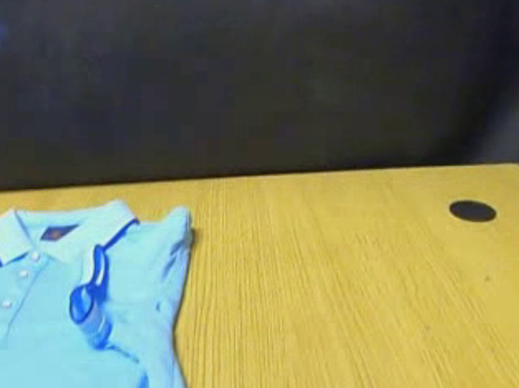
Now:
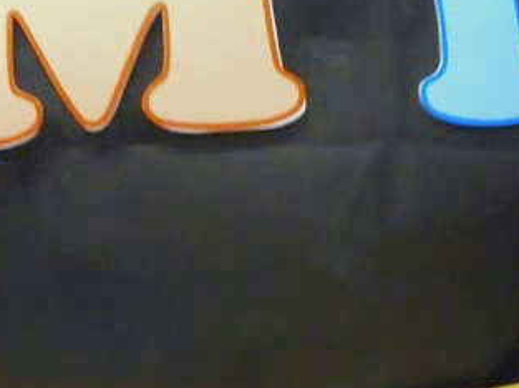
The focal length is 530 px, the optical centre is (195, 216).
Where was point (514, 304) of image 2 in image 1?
[443, 91]
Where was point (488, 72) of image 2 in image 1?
out of view
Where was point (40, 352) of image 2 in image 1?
[37, 133]
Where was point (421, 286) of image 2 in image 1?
[348, 66]
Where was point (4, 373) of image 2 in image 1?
[9, 157]
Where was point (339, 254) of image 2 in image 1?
[270, 36]
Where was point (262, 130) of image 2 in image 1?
out of view
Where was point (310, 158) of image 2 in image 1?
out of view
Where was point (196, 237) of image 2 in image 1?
[152, 26]
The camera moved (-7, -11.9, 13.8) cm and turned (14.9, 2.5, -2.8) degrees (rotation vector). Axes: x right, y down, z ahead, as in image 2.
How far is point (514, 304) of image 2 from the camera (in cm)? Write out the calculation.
Same point in image 1: (443, 91)
Lens distortion: too large to triangulate
Estimated depth ≈ 53.7 cm
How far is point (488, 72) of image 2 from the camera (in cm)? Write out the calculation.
Same point in image 1: out of view, so can't triangulate
Estimated depth ≈ 47.4 cm
